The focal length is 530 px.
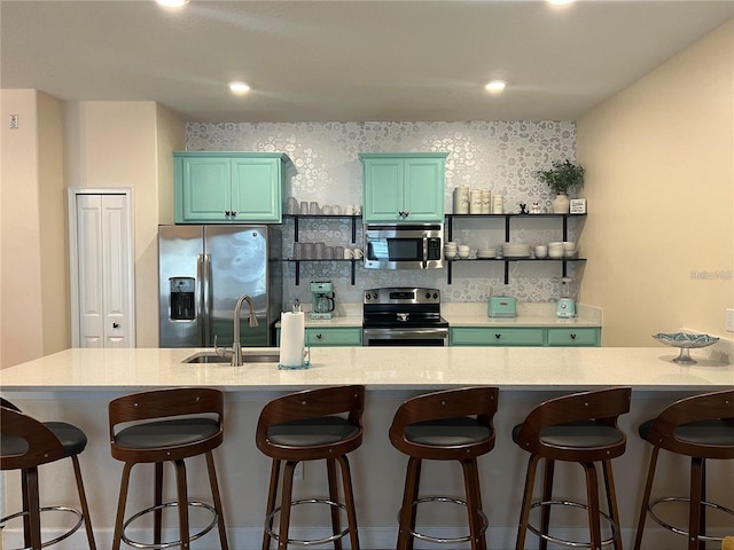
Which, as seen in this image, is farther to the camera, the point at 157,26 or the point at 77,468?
the point at 157,26

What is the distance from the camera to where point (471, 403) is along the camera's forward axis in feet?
6.68

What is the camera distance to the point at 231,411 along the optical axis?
2463mm

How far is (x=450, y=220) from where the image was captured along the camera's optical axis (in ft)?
15.9

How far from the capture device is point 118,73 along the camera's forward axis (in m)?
3.54

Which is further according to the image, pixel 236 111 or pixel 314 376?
pixel 236 111

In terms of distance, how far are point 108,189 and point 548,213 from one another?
375 cm

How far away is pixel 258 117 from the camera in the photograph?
4637 millimetres

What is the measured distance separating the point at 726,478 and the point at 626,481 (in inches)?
18.9

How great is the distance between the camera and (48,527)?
8.23ft

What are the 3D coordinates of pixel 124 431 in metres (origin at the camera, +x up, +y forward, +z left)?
(-0.63, 2.12, 0.98)

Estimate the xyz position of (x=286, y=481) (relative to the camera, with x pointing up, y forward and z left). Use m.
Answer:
(-0.79, 2.00, 0.31)

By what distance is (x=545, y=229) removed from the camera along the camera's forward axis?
16.1ft

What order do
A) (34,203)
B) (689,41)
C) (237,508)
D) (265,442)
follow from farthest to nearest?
1. (34,203)
2. (689,41)
3. (237,508)
4. (265,442)

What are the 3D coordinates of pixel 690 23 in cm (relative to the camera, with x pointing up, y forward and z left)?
(133, 277, -171)

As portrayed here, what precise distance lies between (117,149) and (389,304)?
264 centimetres

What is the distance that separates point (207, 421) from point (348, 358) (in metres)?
0.78

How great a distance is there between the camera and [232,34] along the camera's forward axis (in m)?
2.91

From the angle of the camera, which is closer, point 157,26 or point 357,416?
point 357,416

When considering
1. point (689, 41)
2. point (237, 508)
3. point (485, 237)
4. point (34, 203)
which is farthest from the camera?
point (485, 237)

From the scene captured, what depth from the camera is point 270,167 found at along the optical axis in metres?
4.46

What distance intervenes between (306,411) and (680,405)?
4.76ft

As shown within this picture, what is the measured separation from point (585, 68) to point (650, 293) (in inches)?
61.3
